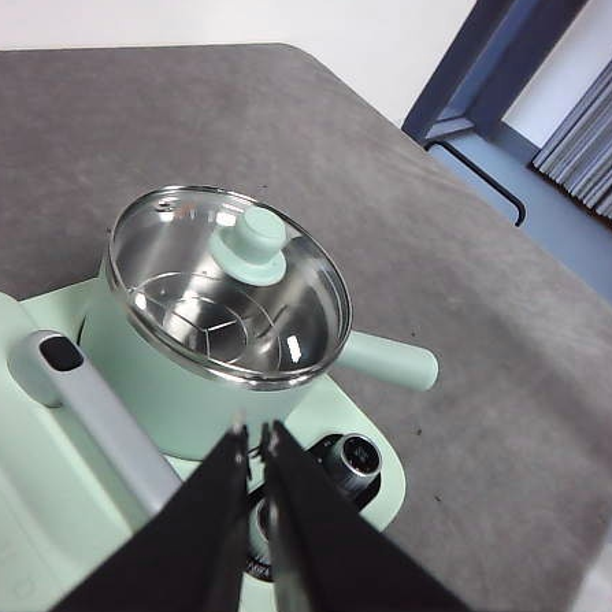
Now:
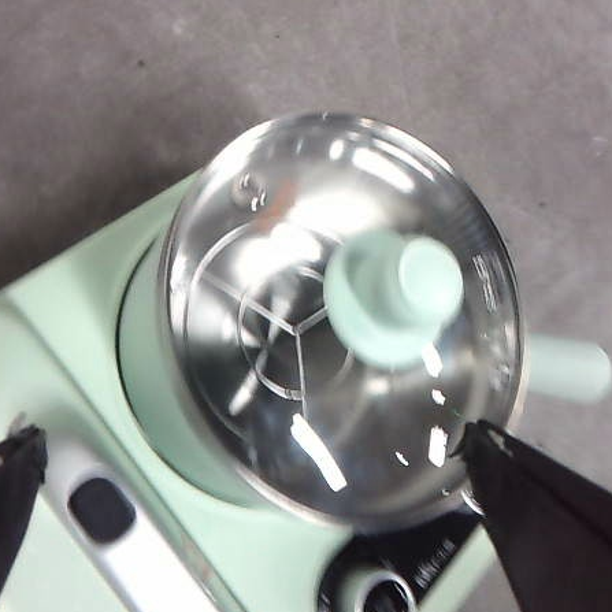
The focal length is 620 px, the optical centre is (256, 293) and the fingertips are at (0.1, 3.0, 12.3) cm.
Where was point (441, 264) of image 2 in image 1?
[272, 220]
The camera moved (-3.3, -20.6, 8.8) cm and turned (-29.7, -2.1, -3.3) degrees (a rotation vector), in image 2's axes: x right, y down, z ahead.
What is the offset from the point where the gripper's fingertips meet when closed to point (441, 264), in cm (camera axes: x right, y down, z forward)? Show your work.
In image 1: (272, 220)
Lens distortion: small
With the camera's turn undone = (272, 220) rotated by (29.7, 2.1, 3.3) degrees = (318, -163)
Parallax in y = -163 - 264 = -427 px
Pixels from centre = -163 - 293 = -456 px
Depth = (focal length * move down - pixels from centre * move ahead) / parallax = (620 * (-20.6) - (-456) * 8.8) / (-427) = (-12772 - (-4012.8)) / (-427) = -8759.2 / (-427) = 20.5 cm
Right of the camera = (x - centre x) * depth / focal length = (441 - 256) * 20.5 / 620 = 6.1 cm
Down from the camera = (y - centre y) * depth / focal length = (264 - 293) * 20.5 / 620 = -1.0 cm
From the fingertips = (right, down, depth) - fingertips = (6.1, -1.0, 20.5) - (0.1, 3.0, 12.3) = (6.0, -4.0, 8.2) cm
Would the fingertips close on that exact spot? no
